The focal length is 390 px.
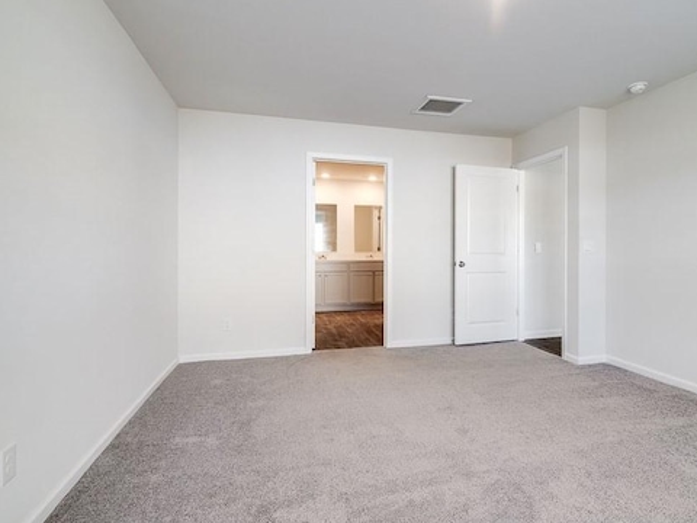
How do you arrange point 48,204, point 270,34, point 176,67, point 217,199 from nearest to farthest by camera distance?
1. point 48,204
2. point 270,34
3. point 176,67
4. point 217,199

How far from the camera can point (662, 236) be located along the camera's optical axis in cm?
297

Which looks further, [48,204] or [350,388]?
[350,388]

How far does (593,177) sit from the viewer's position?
3.54 m

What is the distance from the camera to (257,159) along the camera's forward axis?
13.5 feet

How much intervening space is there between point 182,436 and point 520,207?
4039 mm

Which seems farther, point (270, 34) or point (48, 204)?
point (270, 34)

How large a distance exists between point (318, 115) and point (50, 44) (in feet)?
8.11

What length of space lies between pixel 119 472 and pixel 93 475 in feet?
0.36

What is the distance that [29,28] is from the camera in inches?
66.4

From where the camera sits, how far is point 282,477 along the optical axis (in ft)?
6.28

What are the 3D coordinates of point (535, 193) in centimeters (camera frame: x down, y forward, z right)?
(-84, 464, 233)

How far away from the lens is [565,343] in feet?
12.1

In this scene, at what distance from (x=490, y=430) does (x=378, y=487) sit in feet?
2.83

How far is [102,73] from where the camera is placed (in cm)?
233

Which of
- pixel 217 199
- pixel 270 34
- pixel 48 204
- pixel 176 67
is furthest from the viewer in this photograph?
pixel 217 199

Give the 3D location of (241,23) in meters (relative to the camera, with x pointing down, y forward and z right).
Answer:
(-1.43, 2.47, -0.62)

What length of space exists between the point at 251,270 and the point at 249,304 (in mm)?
339

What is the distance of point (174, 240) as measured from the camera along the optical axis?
3.89m

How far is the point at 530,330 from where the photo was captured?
462 cm

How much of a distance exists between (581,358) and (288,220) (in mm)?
3207

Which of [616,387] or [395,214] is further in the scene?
[395,214]

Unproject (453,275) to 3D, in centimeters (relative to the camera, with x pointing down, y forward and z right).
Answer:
(16, 447, 125)
